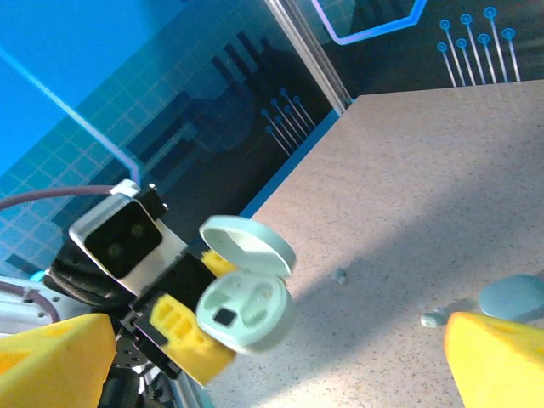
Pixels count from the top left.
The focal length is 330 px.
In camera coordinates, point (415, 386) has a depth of 34cm.
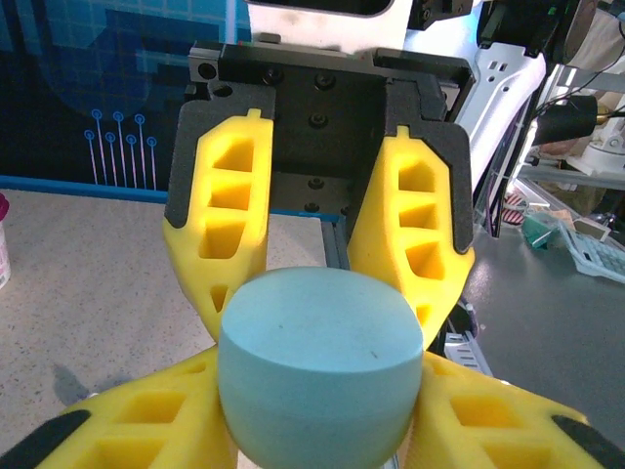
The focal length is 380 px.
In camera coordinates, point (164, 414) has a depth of 7cm.
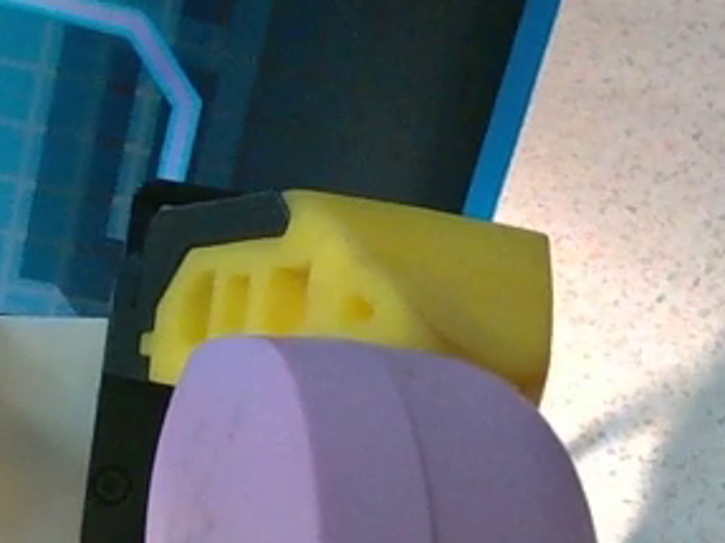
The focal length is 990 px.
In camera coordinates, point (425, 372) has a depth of 8cm.
